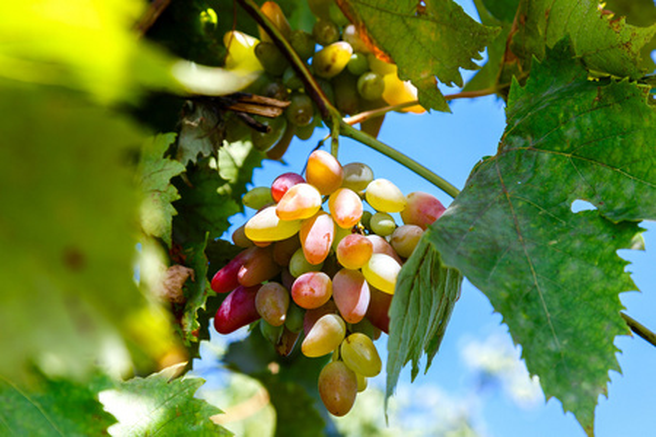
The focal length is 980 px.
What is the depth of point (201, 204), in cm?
60.7
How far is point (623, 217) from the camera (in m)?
0.46
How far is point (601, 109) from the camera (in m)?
0.49
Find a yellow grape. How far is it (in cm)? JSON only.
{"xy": [270, 226], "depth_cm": 49.9}
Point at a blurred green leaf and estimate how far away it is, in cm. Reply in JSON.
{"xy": [158, 187], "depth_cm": 52.9}
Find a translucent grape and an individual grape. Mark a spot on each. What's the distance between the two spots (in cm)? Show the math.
Translucent grape: pixel (350, 294), depth ≈ 48.2 cm
Individual grape: pixel (337, 388), depth ≈ 48.5 cm
Difference in the image plane ≈ 4.7 cm
Depth difference = 48.5 - 48.2 = 0.3 cm
Straight-line distance = √(difference in the image plane² + depth difference²) = √(4.7² + 0.3²) = 4.7 cm
